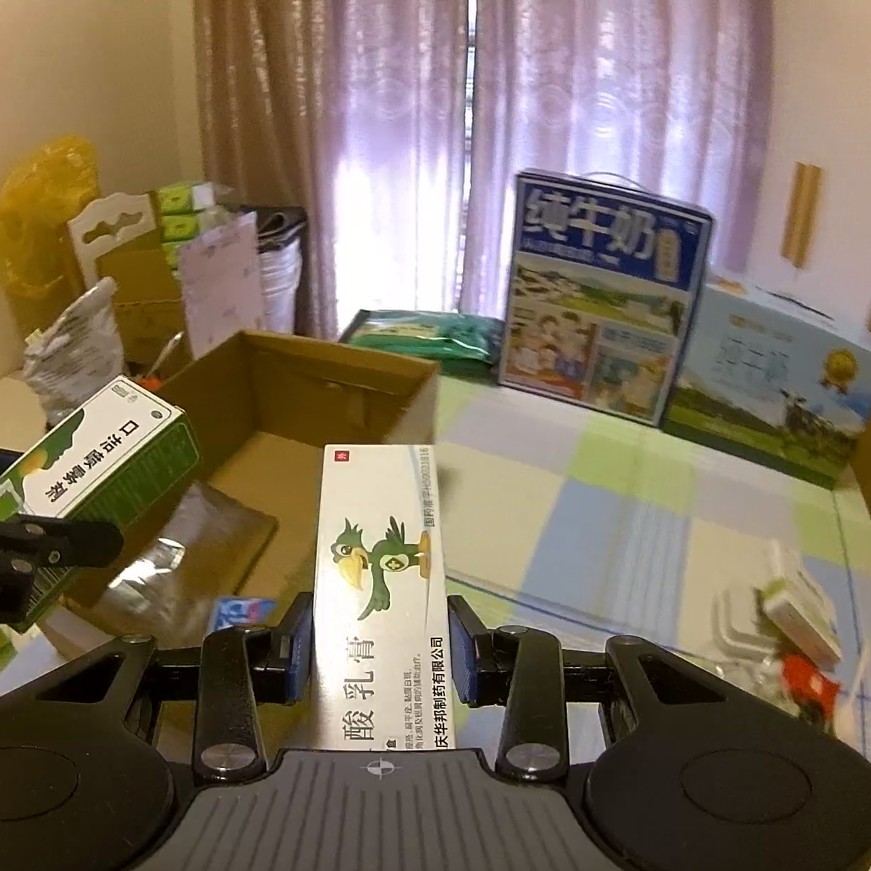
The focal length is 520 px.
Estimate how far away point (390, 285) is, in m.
1.645
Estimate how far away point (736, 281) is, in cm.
48.2
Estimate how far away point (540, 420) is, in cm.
61.1
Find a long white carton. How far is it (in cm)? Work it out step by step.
Location: (382, 642)
Edge pixels: (315, 598), (445, 598)
Size in the image = 445 − 315 = 130 px
Real size ≈ 3.4 cm
Distance from the camera = focal length × real size ÷ size in the image = 520 × 3.4 ÷ 130 = 13.6 cm
